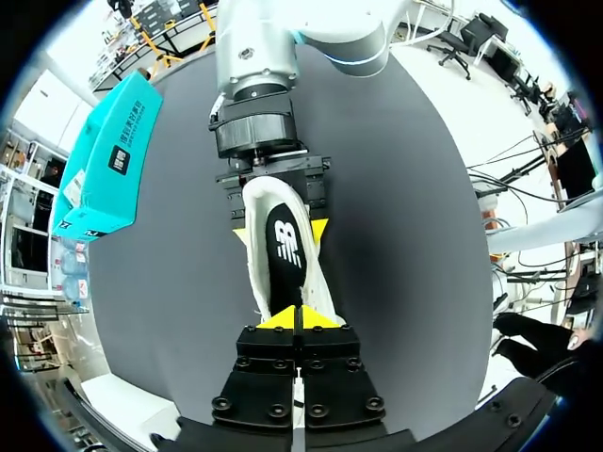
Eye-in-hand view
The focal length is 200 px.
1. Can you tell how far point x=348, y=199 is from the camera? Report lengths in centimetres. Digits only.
28.6
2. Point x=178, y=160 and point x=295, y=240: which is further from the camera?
point x=178, y=160
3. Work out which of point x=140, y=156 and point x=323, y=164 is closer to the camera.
point x=323, y=164
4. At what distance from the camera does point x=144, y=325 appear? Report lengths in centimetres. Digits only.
28.1
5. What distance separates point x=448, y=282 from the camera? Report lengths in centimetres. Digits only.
24.5
